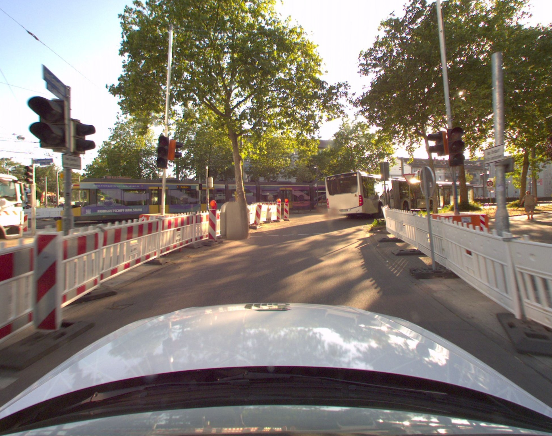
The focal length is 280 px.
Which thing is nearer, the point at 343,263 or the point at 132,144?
the point at 343,263

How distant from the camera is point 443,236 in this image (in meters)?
5.56

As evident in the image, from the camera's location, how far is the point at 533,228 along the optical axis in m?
11.0

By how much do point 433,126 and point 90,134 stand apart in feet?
51.2

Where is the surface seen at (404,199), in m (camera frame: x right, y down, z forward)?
(11.07, -1.64, 24.28)

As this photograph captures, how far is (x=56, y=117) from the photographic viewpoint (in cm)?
407

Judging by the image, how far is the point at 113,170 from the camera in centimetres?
4866

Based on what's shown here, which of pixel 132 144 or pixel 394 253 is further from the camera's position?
pixel 132 144

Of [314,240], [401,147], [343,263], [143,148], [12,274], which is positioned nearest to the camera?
[12,274]

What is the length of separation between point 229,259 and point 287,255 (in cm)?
163

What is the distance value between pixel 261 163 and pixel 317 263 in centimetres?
4128

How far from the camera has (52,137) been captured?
413cm

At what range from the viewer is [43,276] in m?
2.90

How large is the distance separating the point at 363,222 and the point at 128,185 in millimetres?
17061

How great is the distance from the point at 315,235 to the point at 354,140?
160 ft

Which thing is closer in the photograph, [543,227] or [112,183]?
[543,227]

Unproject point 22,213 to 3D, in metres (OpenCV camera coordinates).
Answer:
(-9.02, -0.18, 9.38)

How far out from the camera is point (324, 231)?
42.8 ft

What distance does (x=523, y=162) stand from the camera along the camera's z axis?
2966 cm

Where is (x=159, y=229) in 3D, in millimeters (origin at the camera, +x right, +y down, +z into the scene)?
(-2788, 266, 6474)

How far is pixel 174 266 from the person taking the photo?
6.23 metres

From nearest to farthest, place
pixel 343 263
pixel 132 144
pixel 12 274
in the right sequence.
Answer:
pixel 12 274
pixel 343 263
pixel 132 144

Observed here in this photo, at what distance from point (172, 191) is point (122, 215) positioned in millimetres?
4253
